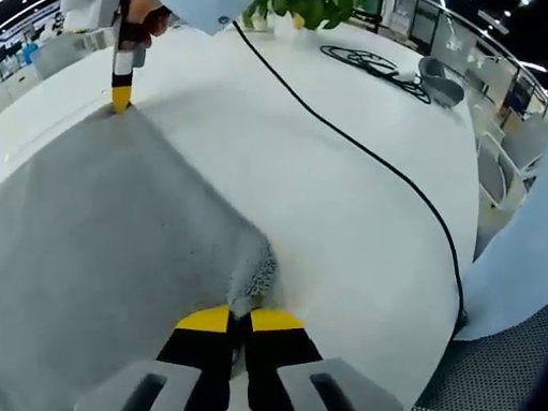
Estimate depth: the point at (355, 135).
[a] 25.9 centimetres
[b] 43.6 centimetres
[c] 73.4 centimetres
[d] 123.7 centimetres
a

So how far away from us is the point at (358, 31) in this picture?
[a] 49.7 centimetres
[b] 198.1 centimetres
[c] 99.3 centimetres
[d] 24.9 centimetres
c

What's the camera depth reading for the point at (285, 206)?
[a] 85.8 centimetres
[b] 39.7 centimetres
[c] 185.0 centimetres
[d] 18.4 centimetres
d

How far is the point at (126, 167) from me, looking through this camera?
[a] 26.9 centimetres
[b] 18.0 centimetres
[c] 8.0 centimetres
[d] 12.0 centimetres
b

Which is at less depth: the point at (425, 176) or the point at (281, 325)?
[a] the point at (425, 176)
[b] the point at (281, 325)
b

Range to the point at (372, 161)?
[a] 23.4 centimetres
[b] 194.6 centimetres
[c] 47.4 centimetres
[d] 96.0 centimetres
a

